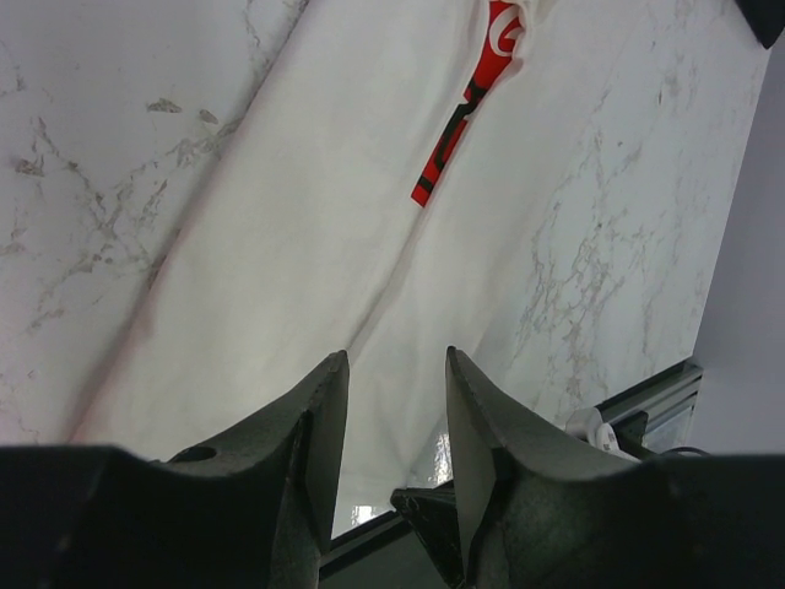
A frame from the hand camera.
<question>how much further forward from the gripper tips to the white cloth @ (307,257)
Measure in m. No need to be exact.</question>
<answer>0.12 m</answer>
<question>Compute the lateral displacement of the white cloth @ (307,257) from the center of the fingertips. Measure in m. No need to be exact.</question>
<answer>left 0.05 m</answer>
